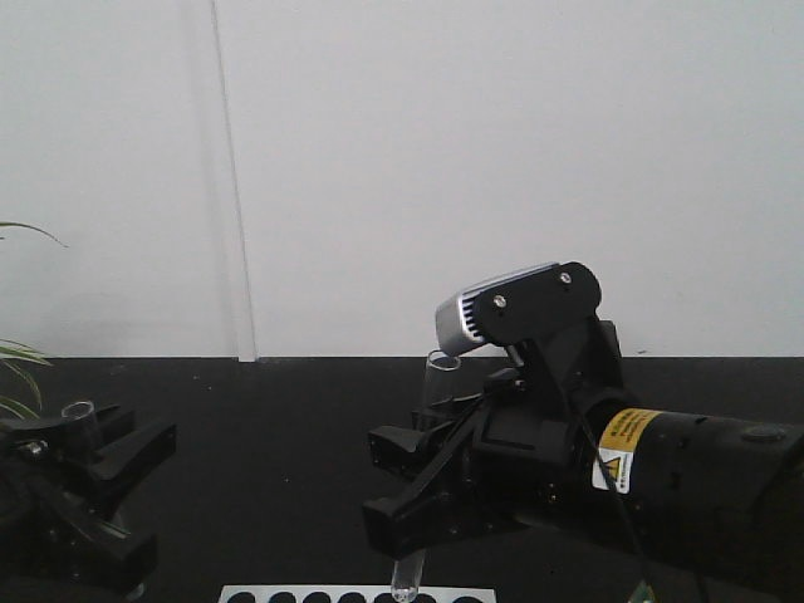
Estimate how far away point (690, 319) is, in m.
0.985
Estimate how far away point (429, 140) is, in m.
0.859
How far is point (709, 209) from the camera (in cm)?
90.3
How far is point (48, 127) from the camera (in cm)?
85.5
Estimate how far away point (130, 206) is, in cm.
91.0
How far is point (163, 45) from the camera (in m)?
0.813
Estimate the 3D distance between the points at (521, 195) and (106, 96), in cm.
59.1
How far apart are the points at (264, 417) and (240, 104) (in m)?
0.435
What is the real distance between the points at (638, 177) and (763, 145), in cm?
17.0
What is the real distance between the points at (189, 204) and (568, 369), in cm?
76.4
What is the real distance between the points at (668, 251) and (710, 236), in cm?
6.2
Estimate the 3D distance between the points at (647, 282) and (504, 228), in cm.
24.8
